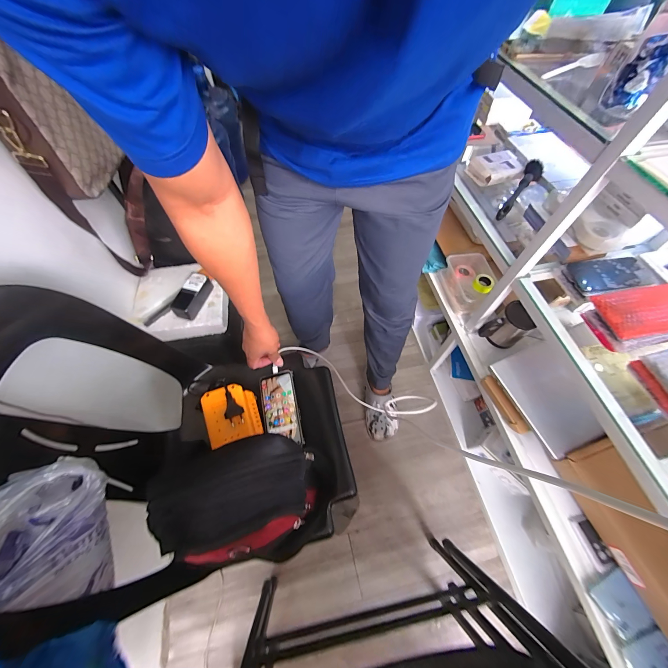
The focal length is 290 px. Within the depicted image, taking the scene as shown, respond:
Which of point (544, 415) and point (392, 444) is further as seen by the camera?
point (392, 444)

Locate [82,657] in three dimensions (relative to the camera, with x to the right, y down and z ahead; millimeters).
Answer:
(-205, 263, 233)

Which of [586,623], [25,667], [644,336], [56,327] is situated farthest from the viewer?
[586,623]

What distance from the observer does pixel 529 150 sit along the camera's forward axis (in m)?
0.834

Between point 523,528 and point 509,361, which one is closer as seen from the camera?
point 509,361

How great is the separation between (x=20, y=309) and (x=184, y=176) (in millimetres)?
338

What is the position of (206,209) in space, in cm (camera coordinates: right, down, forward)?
(-15.1, -14.7, 33.8)

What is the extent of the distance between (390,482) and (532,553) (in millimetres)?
416

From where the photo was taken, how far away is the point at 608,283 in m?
0.563

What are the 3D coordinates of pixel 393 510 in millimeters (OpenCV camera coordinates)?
(182, 540, 871)

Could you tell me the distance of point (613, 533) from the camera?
0.538 metres

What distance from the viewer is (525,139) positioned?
0.846 meters

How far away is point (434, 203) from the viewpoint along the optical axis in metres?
0.501

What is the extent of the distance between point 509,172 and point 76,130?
0.960 m

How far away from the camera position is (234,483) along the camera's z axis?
347 mm

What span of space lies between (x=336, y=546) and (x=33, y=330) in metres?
0.870

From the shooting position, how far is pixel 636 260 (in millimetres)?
604

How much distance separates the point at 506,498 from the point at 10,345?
117.6 centimetres

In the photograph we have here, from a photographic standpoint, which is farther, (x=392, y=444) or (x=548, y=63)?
(x=392, y=444)

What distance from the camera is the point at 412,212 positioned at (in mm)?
504

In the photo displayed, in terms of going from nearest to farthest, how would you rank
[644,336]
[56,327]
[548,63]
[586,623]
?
[56,327] < [644,336] < [548,63] < [586,623]

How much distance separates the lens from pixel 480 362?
2.560ft

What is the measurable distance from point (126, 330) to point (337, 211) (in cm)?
48.2
